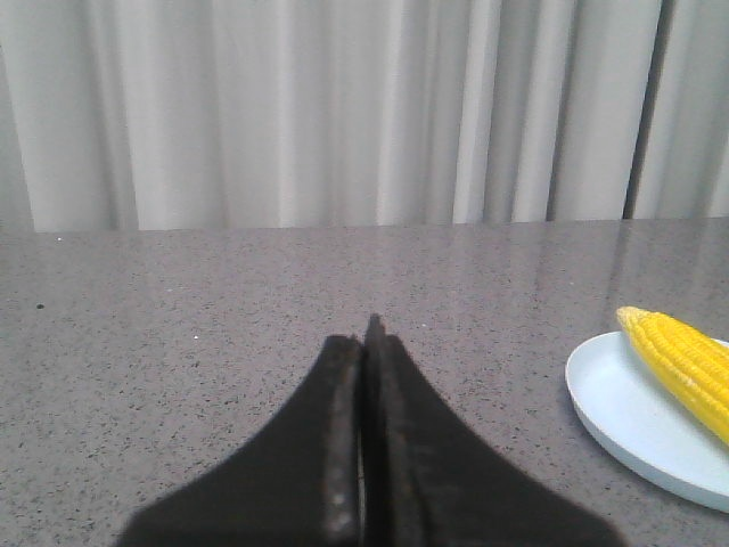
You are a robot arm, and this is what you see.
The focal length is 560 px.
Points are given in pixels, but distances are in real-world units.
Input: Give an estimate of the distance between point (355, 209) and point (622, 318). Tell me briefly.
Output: Roughly 0.406 meters.
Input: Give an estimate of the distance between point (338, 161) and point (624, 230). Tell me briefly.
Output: Roughly 0.396 meters.
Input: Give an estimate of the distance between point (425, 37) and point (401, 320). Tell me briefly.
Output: Roughly 0.380 meters.
